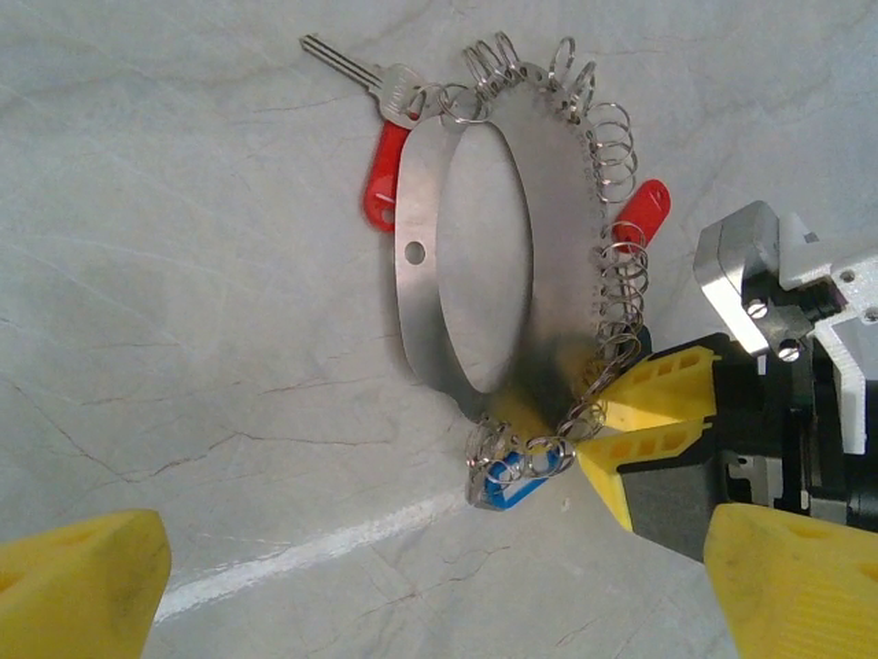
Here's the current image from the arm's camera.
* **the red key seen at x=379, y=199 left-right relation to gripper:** Left
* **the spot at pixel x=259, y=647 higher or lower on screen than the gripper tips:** Lower
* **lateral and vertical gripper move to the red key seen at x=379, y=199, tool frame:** 2.0 cm to the left, 2.7 cm up
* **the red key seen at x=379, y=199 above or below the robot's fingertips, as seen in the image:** Above
